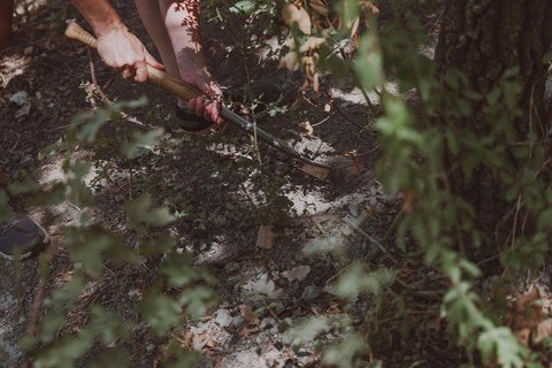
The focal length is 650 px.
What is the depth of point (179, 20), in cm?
162.3
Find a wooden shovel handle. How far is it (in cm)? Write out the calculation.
Position in the image: (151, 70)
Endpoints: (67, 28), (200, 96)
Span in the image = √((200 − 67)² + (96 − 28)²) = 149 px
True span ≈ 34.6 cm
Distance = focal length × true span / span in the image = 650 × 34.6 / 149 = 150.9 cm
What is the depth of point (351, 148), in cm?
158.0
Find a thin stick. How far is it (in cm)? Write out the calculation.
Position in the image: (372, 240)
Endpoints: (345, 219), (398, 262)
Span in the image = √((398 − 345)² + (262 − 219)²) = 68 px
True span ≈ 13.8 cm
Distance = focal length × true span / span in the image = 650 × 13.8 / 68 = 131.9 cm
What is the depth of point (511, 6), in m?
1.031
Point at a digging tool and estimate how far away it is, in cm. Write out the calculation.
Position in the image: (224, 113)
Endpoints: (68, 25), (328, 173)
Span in the image = √((328 − 68)² + (173 − 25)²) = 299 px
True span ≈ 69.2 cm
Distance = focal length × true span / span in the image = 650 × 69.2 / 299 = 150.4 cm
